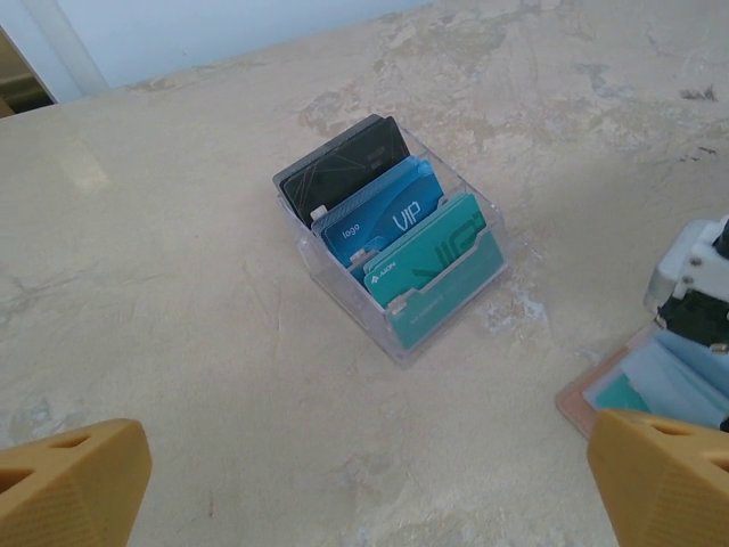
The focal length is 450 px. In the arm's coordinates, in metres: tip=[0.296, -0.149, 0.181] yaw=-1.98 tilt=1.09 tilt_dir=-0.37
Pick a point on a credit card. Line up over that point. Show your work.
Credit card: pixel (385, 210)
Where the gripper would land: (383, 526)
Gap right in the picture ≈ 0.006 m
Gap up in the picture ≈ 0.166 m
Picture right, in the arm's axes = (cos(yaw), sin(yaw)) = (cos(-1.98), sin(-1.98)) = (-0.398, -0.917)
Picture up, in the arm's axes = (-sin(yaw), cos(yaw)) = (0.917, -0.398)
Move = gap right · picture right + gap up · picture up = 0.006 · (-0.398, -0.917) + 0.166 · (0.917, -0.398) = (0.150, -0.072) m
New position = tip + move = (0.296, -0.149) + (0.150, -0.072) = (0.446, -0.221) m
Distance to move = √(0.150² + (-0.072)²) = 0.166 m
Lined up before moving (within 0.02 m)? 0.166 ≥ 0.02, so no
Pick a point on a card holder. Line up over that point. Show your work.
Card holder: pixel (403, 327)
Where the gripper would land: (383, 526)
Gap right in the picture ≈ 0.015 m
Gap up in the picture ≈ 0.103 m
Picture right, in the arm's axes = (cos(yaw), sin(yaw)) = (cos(-1.98), sin(-1.98)) = (-0.398, -0.917)
Picture up, in the arm's axes = (-sin(yaw), cos(yaw)) = (0.917, -0.398)
Move = gap right · picture right + gap up · picture up = 0.015 · (-0.398, -0.917) + 0.103 · (0.917, -0.398) = (0.088, -0.055) m
New position = tip + move = (0.296, -0.149) + (0.088, -0.055) = (0.384, -0.204) m
Distance to move = √(0.088² + (-0.055)²) = 0.104 m
Lined up before moving (within 0.02 m)? 0.104 ≥ 0.02, so no
